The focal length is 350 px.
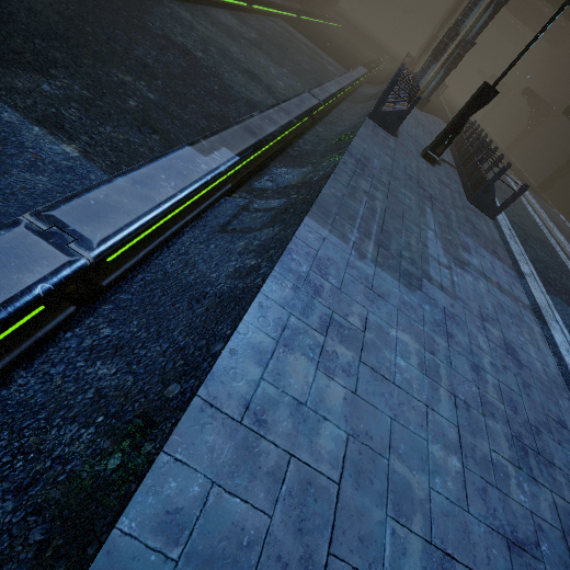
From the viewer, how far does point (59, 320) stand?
3.10 meters

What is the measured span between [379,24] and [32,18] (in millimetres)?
75303

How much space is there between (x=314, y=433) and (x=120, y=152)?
5.03 meters

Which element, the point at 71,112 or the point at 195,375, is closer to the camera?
the point at 195,375

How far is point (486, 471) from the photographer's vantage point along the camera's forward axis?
332 cm

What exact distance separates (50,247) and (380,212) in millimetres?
5168

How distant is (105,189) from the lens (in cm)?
368

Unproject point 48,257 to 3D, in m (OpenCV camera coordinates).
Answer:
(-1.92, -0.22, 2.83)

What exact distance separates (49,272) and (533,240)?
47.1 ft

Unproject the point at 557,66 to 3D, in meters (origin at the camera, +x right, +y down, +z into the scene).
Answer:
(30.38, -24.34, 40.19)

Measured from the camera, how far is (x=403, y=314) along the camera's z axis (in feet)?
14.6

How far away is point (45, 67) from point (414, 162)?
9.12 metres

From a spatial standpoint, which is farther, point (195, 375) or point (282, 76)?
point (282, 76)

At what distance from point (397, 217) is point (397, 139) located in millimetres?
6038

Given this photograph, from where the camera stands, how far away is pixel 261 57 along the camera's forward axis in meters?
13.8

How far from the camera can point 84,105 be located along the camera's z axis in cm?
575

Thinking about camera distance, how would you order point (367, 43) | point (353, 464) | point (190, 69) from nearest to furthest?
point (353, 464)
point (190, 69)
point (367, 43)

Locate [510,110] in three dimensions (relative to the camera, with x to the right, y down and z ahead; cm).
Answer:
(2811, -2176, 4475)

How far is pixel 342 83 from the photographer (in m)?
15.0

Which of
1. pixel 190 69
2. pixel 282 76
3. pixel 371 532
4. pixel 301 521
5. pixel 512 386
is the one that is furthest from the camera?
pixel 282 76

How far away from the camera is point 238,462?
85.7 inches

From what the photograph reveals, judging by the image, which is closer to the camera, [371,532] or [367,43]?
[371,532]

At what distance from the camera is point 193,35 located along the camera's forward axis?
11.2 m
